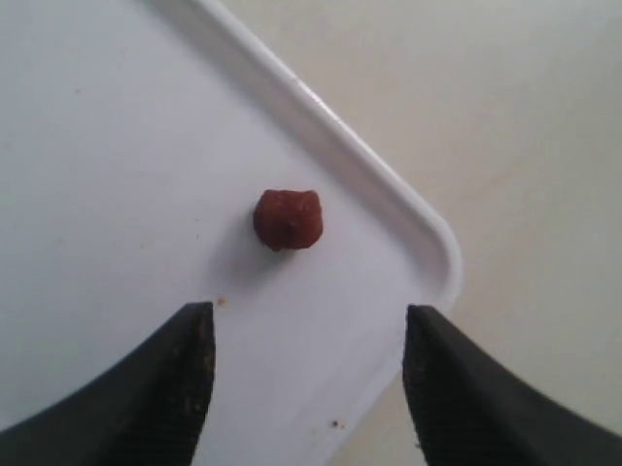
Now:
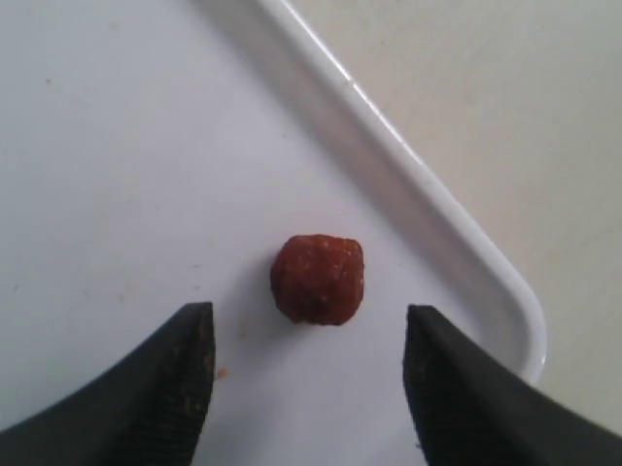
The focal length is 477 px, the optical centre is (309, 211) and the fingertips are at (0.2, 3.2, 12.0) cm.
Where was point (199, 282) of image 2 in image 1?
[199, 232]
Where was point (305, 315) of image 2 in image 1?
[281, 241]
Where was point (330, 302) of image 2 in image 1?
[299, 229]
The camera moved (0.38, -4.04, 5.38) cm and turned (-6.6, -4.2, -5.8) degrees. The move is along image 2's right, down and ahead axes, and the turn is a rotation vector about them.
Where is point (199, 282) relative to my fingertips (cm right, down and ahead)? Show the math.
In image 1: (199, 232)
Lens distortion: small
Without the rotation = (199, 232) rotated by (6.6, 4.2, 5.8) degrees = (236, 168)
Disparity in y = 168 - 282 = -114 px
Pixels from centre = 168 - 211 = -43 px
Depth = (focal length * move down - pixels from centre * move ahead) / disparity = (477 * (-4.04) - (-43) * 5.38) / (-114) = (-1927.08 - (-231.34)) / (-114) = -1695.74 / (-114) = 14.9 cm
Right of the camera = (x - centre x) * depth / focal length = (199 - 309) * 14.9 / 477 = -3.4 cm
Down from the camera = (y - centre y) * depth / focal length = (282 - 211) * 14.9 / 477 = 2.2 cm
From the fingertips = (right, down, depth) - fingertips = (-3.4, 2.2, 14.9) - (0.2, 3.2, 12.0) = (-3.6, -1.0, 2.9) cm
If I closed now, would that point be between the fingertips? no
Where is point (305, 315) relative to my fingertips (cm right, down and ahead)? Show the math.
In image 1: (281, 241)
Lens distortion: small
Without the rotation = (281, 241) rotated by (6.6, 4.2, 5.8) degrees = (316, 185)
Disparity in y = 185 - 315 = -130 px
Pixels from centre = 185 - 211 = -26 px
Depth = (focal length * move down - pixels from centre * move ahead) / disparity = (477 * (-4.04) - (-26) * 5.38) / (-130) = (-1927.08 - (-139.88)) / (-130) = -1787.2 / (-130) = 13.7 cm
Right of the camera = (x - centre x) * depth / focal length = (305 - 309) * 13.7 / 477 = -0.1 cm
Down from the camera = (y - centre y) * depth / focal length = (315 - 211) * 13.7 / 477 = 3.0 cm
From the fingertips = (right, down, depth) - fingertips = (-0.1, 3.0, 13.7) - (0.2, 3.2, 12.0) = (-0.3, -0.2, 1.7) cm
If I closed now, would that point be between the fingertips? no
